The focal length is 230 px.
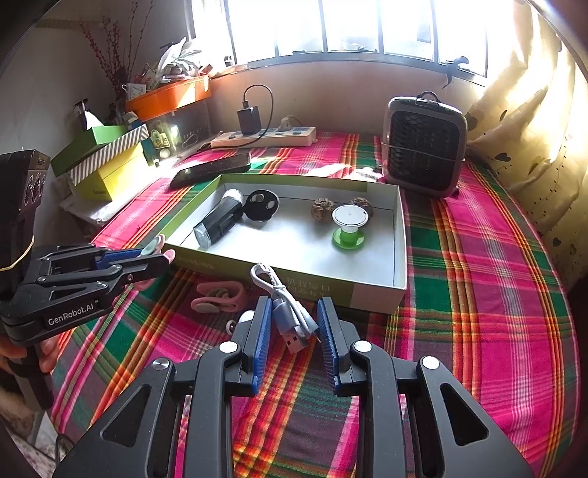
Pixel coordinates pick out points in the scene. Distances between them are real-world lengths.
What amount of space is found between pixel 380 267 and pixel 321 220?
8.2 cm

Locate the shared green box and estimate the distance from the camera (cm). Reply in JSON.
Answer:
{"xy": [294, 283], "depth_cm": 16.8}

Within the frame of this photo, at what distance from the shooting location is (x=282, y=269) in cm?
16.1

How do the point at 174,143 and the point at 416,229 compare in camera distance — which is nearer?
the point at 416,229

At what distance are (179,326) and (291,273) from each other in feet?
0.374

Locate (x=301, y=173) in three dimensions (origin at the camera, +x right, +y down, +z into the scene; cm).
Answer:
(1.5, -11.6, 35.0)

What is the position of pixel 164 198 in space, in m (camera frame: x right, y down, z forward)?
(-0.231, -0.087, 0.357)

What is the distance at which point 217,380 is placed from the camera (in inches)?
2.39

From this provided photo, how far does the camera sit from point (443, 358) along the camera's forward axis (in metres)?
0.129

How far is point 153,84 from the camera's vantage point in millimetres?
407

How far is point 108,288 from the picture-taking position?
0.331 ft

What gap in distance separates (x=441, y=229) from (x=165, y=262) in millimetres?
289

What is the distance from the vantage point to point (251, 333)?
3.45 inches

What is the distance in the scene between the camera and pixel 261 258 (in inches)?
8.79

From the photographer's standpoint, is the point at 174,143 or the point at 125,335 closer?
the point at 125,335

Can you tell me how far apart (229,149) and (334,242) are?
0.407m

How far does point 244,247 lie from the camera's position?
0.776 feet

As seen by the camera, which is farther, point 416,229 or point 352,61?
point 352,61
